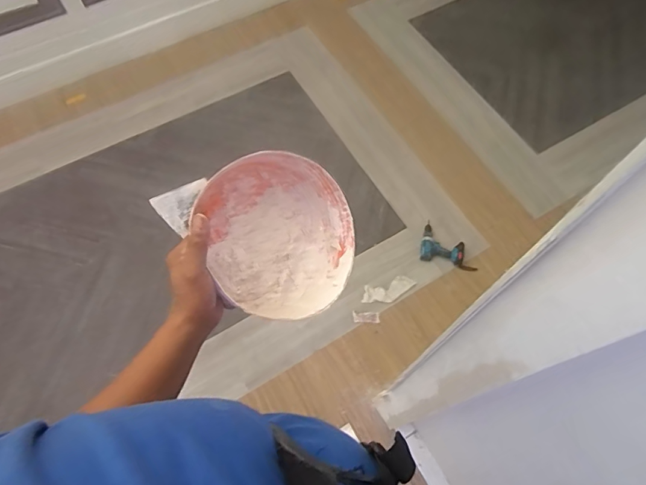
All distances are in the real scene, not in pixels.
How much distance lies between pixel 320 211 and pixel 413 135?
6.340 ft

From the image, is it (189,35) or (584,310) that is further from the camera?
(189,35)

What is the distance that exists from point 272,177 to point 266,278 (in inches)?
5.39

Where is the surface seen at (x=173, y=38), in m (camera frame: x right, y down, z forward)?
(-0.881, -1.200, 2.572)

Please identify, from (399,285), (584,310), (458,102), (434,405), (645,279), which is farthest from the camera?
(458,102)

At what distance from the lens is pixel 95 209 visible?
218.9 centimetres

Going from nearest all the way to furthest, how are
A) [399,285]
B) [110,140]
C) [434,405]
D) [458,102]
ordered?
[434,405]
[399,285]
[110,140]
[458,102]

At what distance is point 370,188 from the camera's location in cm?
230.5

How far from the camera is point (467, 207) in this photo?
87.66 inches

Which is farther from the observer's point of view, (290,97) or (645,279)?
(290,97)

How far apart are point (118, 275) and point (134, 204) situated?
0.36 metres

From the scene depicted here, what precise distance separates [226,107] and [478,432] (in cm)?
204.8

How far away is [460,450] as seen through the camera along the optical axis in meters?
1.74

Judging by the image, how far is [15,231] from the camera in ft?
6.94

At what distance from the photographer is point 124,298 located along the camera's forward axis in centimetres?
211.8

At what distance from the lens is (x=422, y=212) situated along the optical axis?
2200 millimetres

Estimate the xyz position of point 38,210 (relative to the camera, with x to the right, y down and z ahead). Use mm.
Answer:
(-1395, -155, 2143)

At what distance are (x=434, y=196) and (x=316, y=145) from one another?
704 mm

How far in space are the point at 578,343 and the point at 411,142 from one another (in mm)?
2001

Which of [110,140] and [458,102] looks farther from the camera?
[458,102]

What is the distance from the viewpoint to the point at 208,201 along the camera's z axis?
21.32 inches

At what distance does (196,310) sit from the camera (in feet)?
1.60

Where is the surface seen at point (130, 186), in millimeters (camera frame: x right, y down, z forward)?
(-982, -284, 2230)
